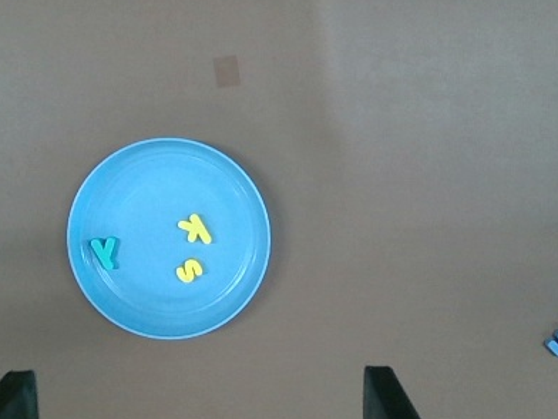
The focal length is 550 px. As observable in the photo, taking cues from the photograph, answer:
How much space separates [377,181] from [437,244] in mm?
89

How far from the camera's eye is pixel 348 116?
0.56 meters

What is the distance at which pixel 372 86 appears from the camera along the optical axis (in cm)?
55.4

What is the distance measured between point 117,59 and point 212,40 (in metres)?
0.10

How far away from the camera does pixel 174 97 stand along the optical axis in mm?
541

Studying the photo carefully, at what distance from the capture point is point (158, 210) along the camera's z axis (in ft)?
1.80

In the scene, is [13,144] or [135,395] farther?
[135,395]

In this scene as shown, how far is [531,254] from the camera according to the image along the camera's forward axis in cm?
58.6

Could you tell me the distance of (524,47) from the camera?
56.1 centimetres

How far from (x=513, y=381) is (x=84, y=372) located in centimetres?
44.3

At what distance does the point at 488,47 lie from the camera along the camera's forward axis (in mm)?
558

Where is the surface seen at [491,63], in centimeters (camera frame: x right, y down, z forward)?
(21.3, -14.7, 56.0)

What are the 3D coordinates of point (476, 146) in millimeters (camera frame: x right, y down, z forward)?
(198, -65, 569)

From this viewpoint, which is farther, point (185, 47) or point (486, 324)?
point (486, 324)

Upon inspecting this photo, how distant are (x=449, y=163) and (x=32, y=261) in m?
0.44

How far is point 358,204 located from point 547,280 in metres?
0.21

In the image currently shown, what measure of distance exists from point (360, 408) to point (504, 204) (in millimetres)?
256

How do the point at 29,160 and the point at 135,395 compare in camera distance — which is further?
the point at 135,395

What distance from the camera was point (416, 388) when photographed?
0.59 meters

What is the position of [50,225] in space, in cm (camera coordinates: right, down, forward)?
(-23.3, 1.7, 54.7)

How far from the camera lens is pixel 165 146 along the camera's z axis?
53.2 cm
